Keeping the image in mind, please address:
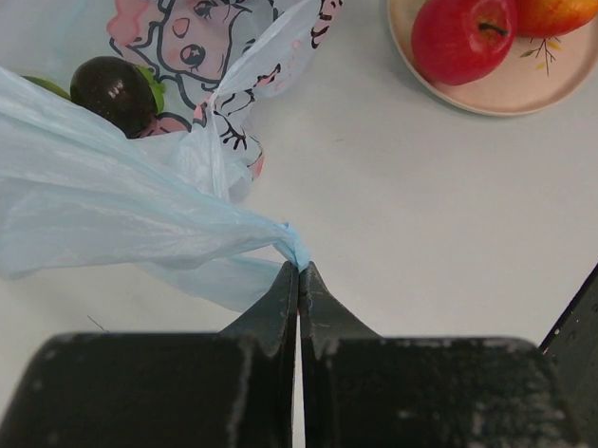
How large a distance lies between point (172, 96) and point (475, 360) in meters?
0.367

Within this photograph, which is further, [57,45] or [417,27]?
[57,45]

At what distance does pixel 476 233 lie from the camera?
0.332 m

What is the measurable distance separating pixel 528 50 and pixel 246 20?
0.884ft

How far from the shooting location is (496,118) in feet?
1.138

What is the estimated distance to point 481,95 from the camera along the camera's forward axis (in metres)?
0.343

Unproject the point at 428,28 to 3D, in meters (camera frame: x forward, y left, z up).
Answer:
(0.302, -0.106, 0.160)

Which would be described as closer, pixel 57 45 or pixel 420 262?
pixel 420 262

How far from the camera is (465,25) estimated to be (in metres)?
0.290

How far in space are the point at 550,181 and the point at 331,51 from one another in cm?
23.7

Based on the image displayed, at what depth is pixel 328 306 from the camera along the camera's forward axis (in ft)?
0.327

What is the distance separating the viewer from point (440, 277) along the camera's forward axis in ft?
1.071

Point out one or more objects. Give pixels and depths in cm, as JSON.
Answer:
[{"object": "apple", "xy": [463, 36], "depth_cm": 29.1}, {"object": "plate", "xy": [513, 91], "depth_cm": 34.4}, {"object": "purple fruit", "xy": [115, 89], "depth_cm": 29.8}]

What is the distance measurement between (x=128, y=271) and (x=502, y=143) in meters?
0.359

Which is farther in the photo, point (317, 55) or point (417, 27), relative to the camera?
point (317, 55)

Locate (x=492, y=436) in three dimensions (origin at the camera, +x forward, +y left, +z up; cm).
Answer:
(3.0, -1.6, -1.7)

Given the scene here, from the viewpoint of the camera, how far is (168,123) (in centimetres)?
34.6

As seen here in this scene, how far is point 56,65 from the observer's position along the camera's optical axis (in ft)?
1.171
